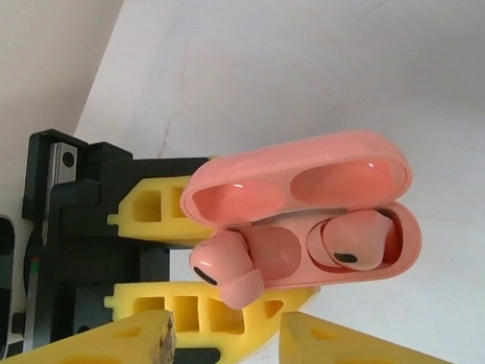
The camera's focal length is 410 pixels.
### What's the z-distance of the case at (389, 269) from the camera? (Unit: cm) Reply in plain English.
Roughly 9.4 cm.

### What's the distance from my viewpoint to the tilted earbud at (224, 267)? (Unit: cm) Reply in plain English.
The depth is 9.9 cm.

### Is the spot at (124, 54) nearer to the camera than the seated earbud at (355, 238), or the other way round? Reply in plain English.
I'd say the seated earbud at (355, 238).

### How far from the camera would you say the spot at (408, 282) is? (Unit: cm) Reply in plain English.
The spot at (408, 282) sits about 25.1 cm away.

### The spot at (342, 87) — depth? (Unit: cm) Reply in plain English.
Roughly 30.2 cm from the viewpoint.

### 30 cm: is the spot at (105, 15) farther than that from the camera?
Yes

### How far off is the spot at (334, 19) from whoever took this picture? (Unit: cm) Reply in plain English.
Maybe 31.7 cm.

